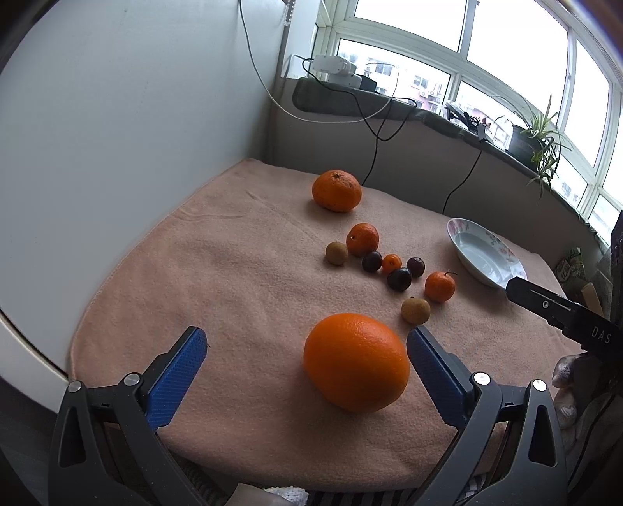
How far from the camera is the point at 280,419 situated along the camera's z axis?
0.14 m

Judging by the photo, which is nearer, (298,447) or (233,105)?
(298,447)

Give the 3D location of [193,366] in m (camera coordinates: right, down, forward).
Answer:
(-0.051, 0.049, 0.091)

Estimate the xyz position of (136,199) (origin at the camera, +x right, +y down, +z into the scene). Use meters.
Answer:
(-0.177, -0.062, 0.198)

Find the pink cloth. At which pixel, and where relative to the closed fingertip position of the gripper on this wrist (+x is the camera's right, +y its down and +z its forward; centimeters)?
(233,280), offset (-7.0, -1.4, 9.1)

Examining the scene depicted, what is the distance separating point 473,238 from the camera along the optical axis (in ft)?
1.18

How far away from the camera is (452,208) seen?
0.56m

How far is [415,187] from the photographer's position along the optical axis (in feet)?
1.80

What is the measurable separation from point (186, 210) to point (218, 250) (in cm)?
9.2

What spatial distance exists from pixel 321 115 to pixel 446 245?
401 mm

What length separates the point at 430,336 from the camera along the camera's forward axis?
3.63 inches

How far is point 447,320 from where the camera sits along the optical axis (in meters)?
0.22

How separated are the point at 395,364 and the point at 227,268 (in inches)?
7.02

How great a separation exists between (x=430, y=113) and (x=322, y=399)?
60.0 centimetres

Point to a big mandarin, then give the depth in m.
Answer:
(336, 191), 0.327 m

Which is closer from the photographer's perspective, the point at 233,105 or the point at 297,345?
the point at 297,345

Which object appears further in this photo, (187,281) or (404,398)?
(187,281)

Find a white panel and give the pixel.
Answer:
(116, 136)

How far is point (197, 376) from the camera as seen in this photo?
0.479 ft

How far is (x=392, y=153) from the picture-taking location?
51.2 centimetres

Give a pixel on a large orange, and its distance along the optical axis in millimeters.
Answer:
[356,362], 124 millimeters
